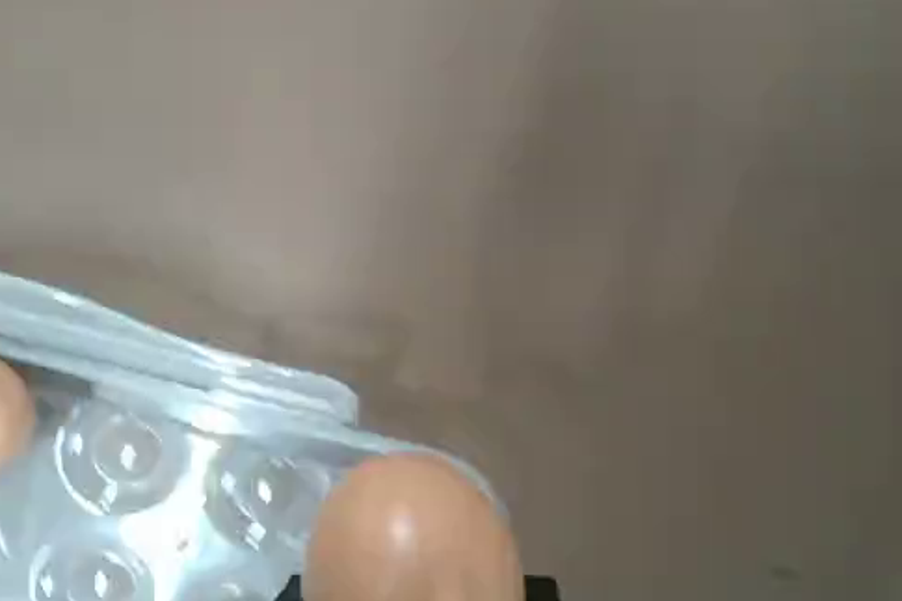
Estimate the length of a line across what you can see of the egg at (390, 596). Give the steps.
True size ≈ 4.0 cm
Edges: (304, 596), (523, 596)
Size in pixels = 523 - 304 = 219 px
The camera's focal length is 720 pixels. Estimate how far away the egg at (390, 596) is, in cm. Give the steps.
Distance = focal length × true size / size in pixels = 720 × 4.0 / 219 = 13.2 cm
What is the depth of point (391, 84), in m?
0.23
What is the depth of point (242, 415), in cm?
23.2
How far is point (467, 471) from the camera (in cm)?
24.6
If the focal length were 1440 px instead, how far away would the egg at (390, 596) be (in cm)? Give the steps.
Distance = focal length × true size / size in pixels = 1440 × 4.0 / 219 = 26.3 cm
